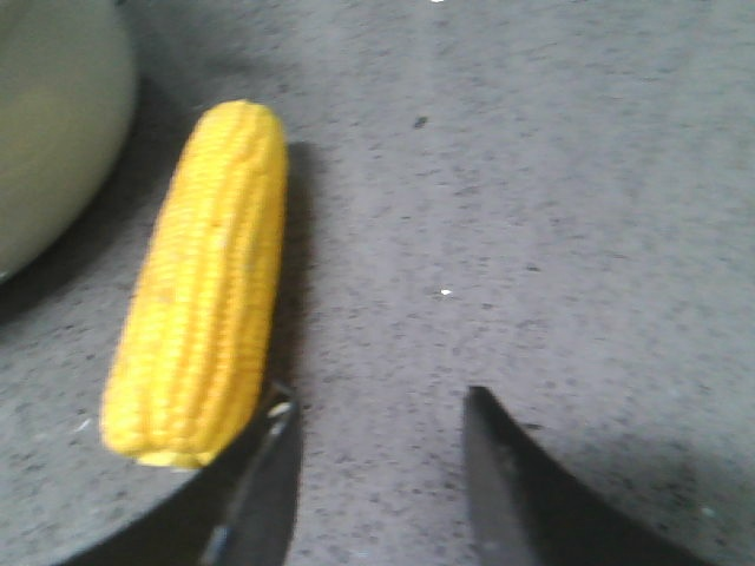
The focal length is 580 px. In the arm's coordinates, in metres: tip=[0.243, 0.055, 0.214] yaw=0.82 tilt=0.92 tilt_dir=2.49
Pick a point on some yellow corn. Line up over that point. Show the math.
Yellow corn: at (184, 382)
Going straight down, the gripper lands at: (425, 513)
Offset right in the picture ~ -0.073 m
Offset up in the picture ~ 0.036 m
Picture right, in the arm's axes = (cos(yaw), sin(yaw)) = (cos(0.82), sin(0.82)) = (0.682, 0.731)
Picture up, in the arm's axes = (-sin(yaw), cos(yaw)) = (-0.731, 0.682)
Move = offset right * picture right + offset up * picture up = -0.073 * (0.682, 0.731) + 0.036 * (-0.731, 0.682) = (-0.076, -0.029) m
Target = tip + move = (0.243, 0.055) + (-0.076, -0.029) = (0.167, 0.026) m
Length of the move = sqrt((-0.076)**2 + (-0.029)**2) = 0.081 m
Lined up before the move (within 0.02 m)? 0.081 >= 0.02, so no
